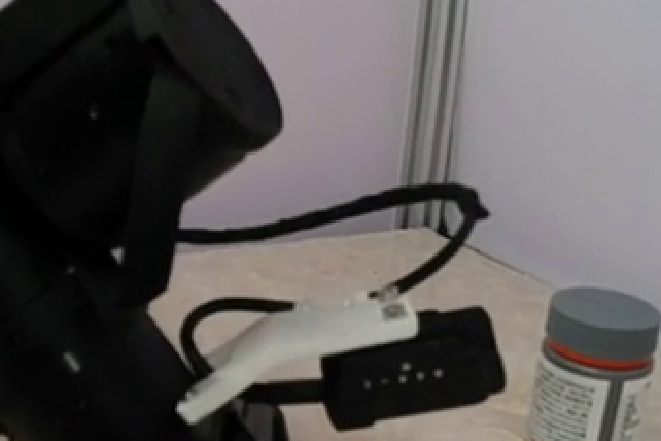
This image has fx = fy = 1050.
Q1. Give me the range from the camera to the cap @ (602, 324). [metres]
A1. 0.440m

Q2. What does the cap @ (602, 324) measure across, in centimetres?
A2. 4.9cm

